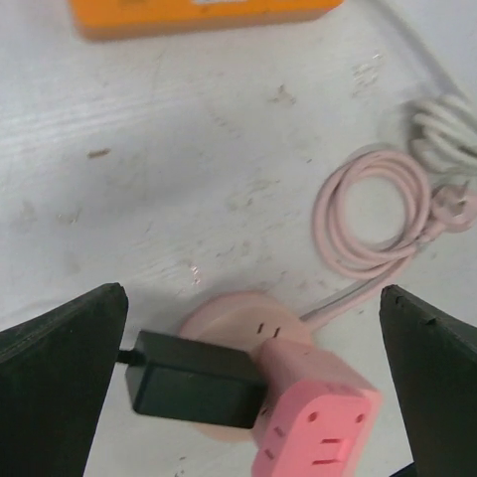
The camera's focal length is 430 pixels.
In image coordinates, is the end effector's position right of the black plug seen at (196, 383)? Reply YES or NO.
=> YES
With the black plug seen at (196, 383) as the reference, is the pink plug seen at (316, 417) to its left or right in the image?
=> right
